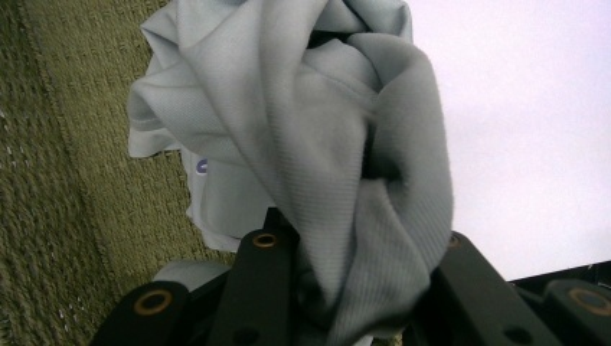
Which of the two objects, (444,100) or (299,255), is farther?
(444,100)

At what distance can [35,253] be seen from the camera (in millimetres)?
225

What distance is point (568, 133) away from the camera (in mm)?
317

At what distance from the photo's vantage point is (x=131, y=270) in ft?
0.99

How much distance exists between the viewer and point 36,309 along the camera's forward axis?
0.22 meters

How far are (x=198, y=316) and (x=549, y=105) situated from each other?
1.226ft

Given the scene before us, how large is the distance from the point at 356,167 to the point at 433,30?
27.3cm

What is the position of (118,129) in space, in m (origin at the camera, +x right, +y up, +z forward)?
(-0.167, 0.040, 0.279)

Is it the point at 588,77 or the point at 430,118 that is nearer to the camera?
the point at 430,118

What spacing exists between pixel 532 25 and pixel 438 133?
316 mm

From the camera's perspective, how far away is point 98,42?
265 mm

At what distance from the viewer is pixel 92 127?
0.28 m

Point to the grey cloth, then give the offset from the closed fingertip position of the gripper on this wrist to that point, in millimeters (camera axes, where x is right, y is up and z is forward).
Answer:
[339, 179], offset (-2, 6, -43)

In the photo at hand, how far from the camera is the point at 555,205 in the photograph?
33.2cm

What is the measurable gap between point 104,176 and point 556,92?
0.44 meters

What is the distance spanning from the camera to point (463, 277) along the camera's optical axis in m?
0.06

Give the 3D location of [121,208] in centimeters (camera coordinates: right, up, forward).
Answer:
(-17.3, -3.3, 29.2)

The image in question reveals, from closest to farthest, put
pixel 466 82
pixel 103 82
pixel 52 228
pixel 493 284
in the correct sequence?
pixel 493 284 < pixel 52 228 < pixel 103 82 < pixel 466 82
